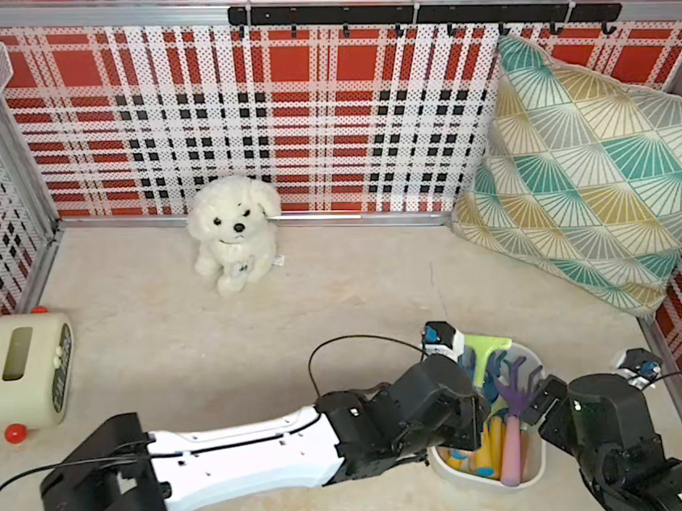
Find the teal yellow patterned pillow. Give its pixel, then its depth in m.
(594, 177), 0.924 m
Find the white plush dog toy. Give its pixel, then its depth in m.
(231, 222), 0.995 m
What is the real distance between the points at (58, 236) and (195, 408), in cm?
52.3
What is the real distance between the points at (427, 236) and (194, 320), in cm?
50.5
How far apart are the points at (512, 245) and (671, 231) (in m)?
0.262
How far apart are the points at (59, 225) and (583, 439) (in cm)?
109.0
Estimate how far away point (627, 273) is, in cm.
99.3
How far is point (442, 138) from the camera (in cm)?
115.3
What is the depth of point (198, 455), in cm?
48.1
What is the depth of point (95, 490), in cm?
48.6
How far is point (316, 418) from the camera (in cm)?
56.0
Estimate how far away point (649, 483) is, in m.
0.537
